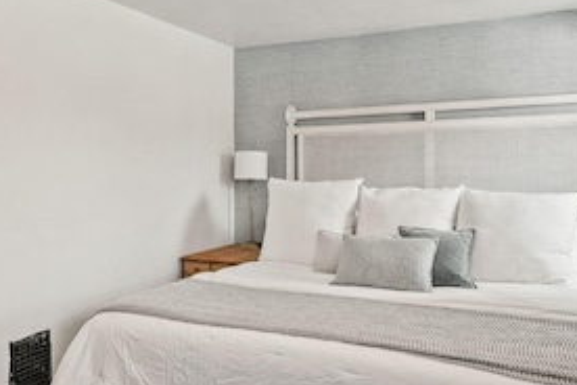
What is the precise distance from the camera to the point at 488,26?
3.99m

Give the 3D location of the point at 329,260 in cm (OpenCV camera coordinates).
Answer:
(23, 40, 349)

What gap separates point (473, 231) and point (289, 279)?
3.50 ft

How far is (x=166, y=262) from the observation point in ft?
13.3

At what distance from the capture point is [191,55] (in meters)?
4.30

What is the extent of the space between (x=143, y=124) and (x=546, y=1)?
2591 mm

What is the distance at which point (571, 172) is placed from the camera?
377cm

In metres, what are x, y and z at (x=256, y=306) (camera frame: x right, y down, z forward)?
(-0.15, 0.49, 2.57)

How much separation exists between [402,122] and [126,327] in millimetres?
2543

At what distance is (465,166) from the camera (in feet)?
13.2

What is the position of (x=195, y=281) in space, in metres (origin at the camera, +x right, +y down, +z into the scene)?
(-0.50, 0.46, 3.07)

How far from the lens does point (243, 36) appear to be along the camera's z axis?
4.39 meters

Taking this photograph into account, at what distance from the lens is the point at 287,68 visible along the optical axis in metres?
4.61

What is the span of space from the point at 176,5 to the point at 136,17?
32cm

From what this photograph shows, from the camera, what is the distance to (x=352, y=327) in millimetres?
2252

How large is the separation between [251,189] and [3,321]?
7.73 ft

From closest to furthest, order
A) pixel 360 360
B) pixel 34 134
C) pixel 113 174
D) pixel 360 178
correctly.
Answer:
1. pixel 360 360
2. pixel 34 134
3. pixel 113 174
4. pixel 360 178

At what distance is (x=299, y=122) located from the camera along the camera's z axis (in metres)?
4.56

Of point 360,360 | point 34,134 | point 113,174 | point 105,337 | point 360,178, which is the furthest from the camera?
point 360,178

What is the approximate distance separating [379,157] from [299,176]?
24.9 inches

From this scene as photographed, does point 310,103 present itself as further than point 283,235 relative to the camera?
Yes

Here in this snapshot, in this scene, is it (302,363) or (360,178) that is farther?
(360,178)

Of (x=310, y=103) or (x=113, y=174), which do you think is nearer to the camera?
(x=113, y=174)
